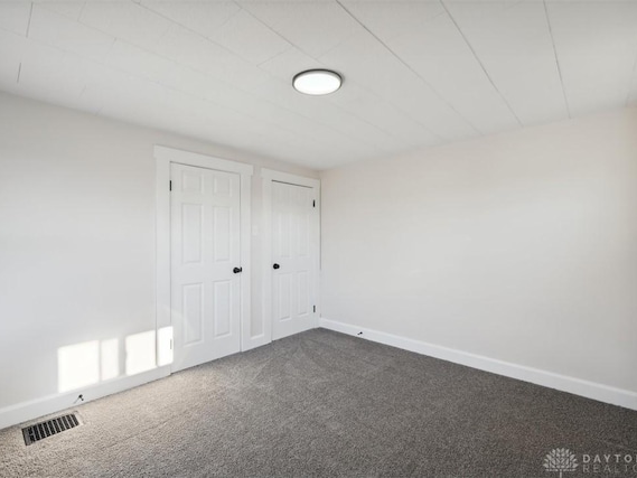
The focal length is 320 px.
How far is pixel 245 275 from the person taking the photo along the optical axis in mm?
3739

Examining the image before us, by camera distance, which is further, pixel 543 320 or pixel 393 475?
pixel 543 320

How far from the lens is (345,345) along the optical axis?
3954 millimetres

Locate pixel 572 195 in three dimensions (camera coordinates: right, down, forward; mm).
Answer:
(2167, -374, 2797)

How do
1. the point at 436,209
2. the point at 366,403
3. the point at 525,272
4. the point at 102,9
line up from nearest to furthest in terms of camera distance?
1. the point at 102,9
2. the point at 366,403
3. the point at 525,272
4. the point at 436,209

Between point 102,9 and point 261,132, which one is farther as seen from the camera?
point 261,132

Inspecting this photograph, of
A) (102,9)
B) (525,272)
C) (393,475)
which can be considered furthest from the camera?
(525,272)

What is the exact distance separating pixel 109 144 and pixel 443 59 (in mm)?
2647

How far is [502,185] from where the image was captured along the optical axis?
3168mm

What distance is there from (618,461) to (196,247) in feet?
11.7

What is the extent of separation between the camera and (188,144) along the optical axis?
322 cm

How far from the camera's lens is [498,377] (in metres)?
3.09

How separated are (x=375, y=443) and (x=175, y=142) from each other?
307 cm

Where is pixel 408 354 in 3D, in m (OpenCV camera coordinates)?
(1.02, 1.32, 3.68)

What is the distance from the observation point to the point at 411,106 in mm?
2527

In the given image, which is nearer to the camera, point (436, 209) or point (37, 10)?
point (37, 10)

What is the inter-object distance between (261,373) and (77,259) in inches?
74.5

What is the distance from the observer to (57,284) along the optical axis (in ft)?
7.89

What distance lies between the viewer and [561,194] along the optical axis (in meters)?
2.85

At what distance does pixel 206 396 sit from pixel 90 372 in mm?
957

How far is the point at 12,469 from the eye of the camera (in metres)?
1.79

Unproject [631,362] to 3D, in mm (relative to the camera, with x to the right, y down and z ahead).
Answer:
(2431, 956, 2557)

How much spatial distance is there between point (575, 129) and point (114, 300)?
420 cm
